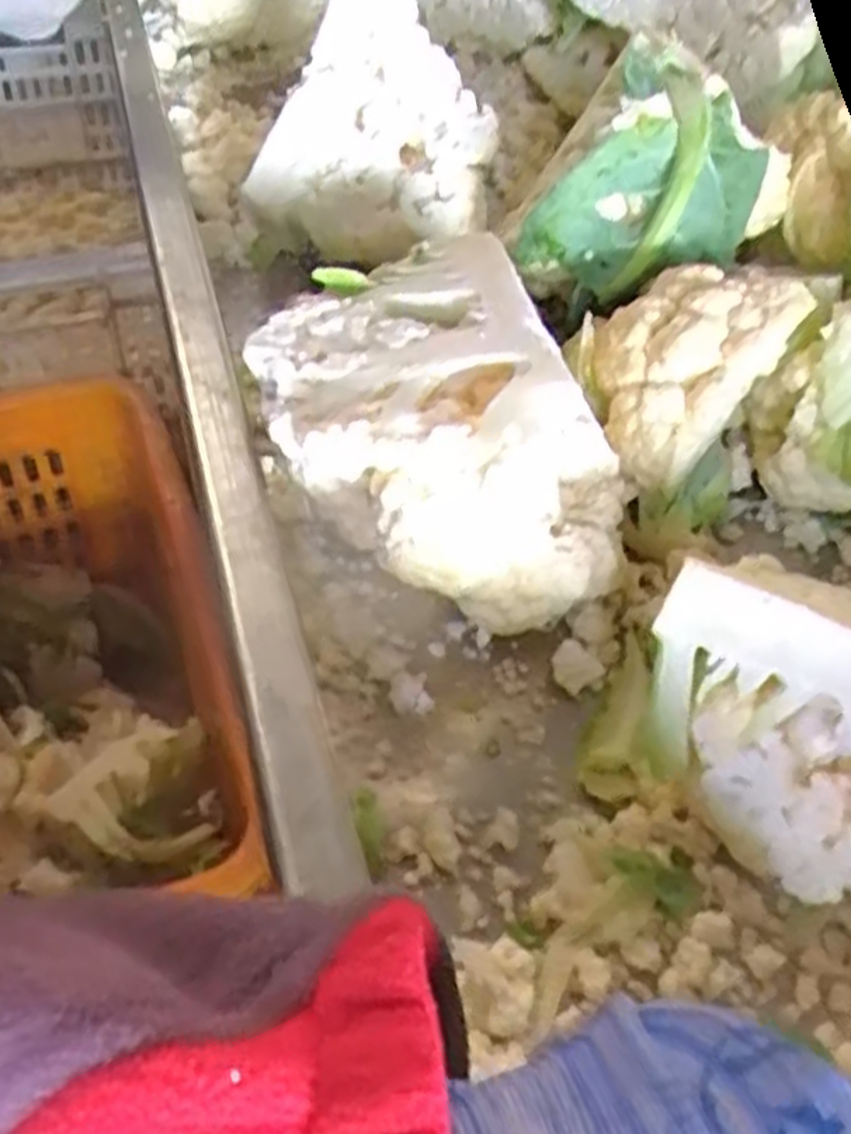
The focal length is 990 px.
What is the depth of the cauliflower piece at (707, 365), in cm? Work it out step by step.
Endpoints: (802, 277), (626, 481)
Actual size ≈ 9.9 cm
Size in the image = √((802 - 626)² + (481 - 277)²) = 269 px
Distance = focal length × actual size / size in the image = 990 × 9.9 / 269 = 36.4 cm
